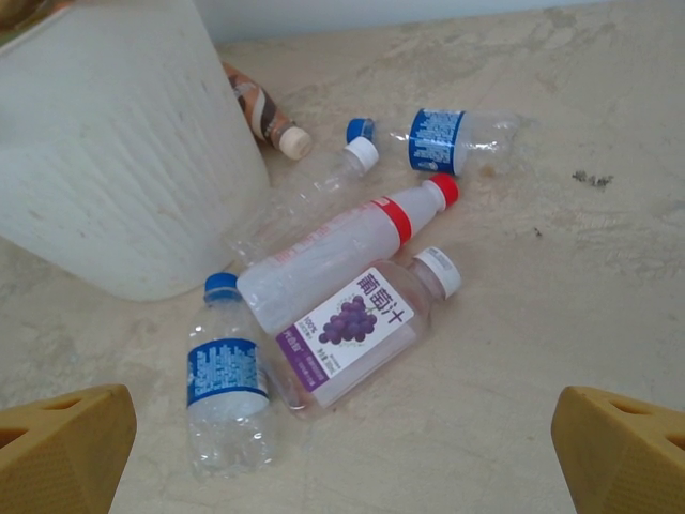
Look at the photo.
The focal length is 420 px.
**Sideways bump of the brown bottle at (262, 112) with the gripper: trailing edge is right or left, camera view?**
Right

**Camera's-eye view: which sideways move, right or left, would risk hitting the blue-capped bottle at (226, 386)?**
Left

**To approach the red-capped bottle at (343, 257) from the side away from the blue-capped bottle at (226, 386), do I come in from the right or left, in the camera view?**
Right

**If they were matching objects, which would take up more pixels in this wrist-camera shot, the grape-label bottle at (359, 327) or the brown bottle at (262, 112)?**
The grape-label bottle

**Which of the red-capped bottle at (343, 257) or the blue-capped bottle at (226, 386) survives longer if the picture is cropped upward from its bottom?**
The red-capped bottle

